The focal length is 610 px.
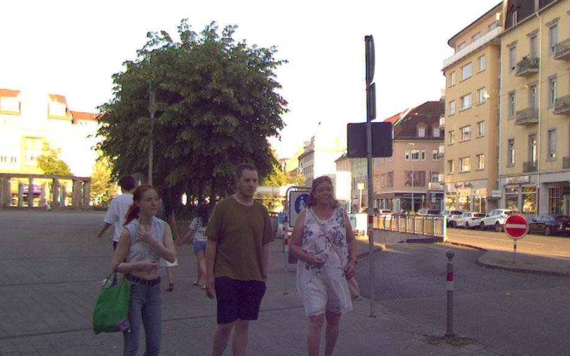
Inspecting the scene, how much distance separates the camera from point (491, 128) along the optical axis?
187 feet

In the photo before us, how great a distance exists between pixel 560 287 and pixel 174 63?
1424 cm

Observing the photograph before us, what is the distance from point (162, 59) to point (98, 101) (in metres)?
5.33

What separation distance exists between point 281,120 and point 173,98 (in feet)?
14.2

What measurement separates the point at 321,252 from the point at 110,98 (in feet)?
73.5

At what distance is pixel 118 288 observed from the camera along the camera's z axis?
14.8 feet

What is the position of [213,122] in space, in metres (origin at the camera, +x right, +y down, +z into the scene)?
(-2.15, -1.61, 18.77)

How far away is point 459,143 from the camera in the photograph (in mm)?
62945

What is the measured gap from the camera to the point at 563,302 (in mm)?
9298

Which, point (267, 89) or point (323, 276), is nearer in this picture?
point (323, 276)

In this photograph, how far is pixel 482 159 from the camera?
57.3m

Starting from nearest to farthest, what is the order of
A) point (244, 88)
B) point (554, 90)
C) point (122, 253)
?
point (122, 253) → point (244, 88) → point (554, 90)

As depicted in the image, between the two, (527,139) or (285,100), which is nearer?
(285,100)

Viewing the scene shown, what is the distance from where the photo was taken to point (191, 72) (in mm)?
19349

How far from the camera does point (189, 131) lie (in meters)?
19.1

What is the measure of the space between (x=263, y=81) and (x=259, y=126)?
4.81 ft

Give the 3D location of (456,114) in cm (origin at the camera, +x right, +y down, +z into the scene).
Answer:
(1835, -653, 6385)

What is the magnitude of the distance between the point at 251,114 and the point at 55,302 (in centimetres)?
1244

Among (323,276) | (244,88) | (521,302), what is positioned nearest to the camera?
(323,276)

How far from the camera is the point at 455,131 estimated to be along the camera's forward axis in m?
64.0

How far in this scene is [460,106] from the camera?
206ft

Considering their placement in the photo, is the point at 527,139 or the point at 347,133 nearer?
the point at 347,133

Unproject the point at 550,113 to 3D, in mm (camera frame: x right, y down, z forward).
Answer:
(20530, -4823, 45768)
